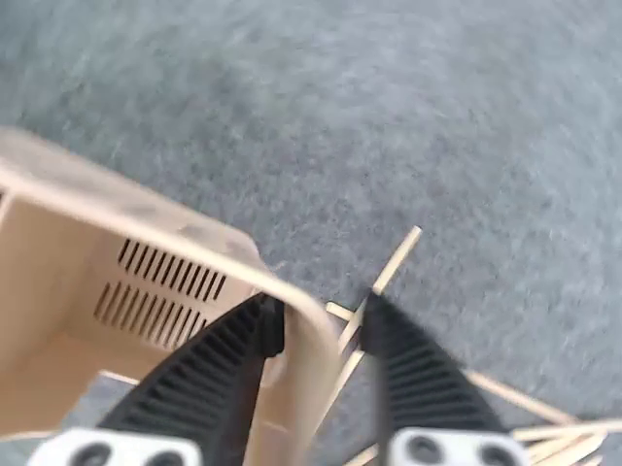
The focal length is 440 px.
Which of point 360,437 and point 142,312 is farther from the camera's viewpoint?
point 360,437

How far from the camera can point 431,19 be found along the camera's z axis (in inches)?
10.43

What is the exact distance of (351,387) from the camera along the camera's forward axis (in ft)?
0.85

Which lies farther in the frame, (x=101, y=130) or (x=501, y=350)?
(x=501, y=350)

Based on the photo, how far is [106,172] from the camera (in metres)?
0.23

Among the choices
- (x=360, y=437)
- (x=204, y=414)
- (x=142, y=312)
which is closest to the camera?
(x=204, y=414)

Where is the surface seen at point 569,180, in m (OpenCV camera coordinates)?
(0.165, -0.036, 0.293)

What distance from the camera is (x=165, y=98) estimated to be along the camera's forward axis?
0.23 metres

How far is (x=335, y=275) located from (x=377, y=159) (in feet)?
0.24

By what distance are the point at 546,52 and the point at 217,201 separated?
231 millimetres

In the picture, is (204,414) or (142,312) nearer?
(204,414)

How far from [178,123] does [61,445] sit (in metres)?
0.19

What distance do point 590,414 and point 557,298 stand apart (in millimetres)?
86

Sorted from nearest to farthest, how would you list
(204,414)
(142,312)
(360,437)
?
(204,414)
(142,312)
(360,437)

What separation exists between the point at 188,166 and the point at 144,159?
2.2 centimetres

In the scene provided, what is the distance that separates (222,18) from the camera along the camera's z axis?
23.7 centimetres

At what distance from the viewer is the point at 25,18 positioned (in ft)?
0.70

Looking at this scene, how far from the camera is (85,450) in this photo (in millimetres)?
71

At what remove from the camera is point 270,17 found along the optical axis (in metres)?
0.24

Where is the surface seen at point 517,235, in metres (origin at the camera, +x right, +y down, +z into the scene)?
(0.127, 0.001, 0.284)

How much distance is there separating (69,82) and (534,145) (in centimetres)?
27.3

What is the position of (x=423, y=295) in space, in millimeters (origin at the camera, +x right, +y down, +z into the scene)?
(63, 38, 268)

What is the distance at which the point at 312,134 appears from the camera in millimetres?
250
